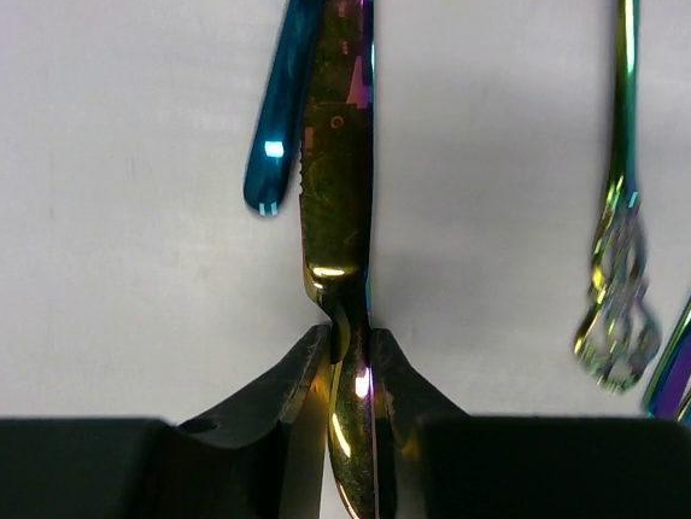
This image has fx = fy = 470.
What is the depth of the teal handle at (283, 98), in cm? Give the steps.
Real span ≈ 1.0 cm
Edge pixels: (264, 94), (302, 103)
Span in the image = √((302 - 264)² + (103 - 94)²) = 39 px
Distance from the camera = focal length × real span / span in the image = 470 × 1.0 / 39 = 12.1 cm
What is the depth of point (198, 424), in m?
0.074
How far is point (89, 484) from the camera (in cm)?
3.1
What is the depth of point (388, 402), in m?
0.086
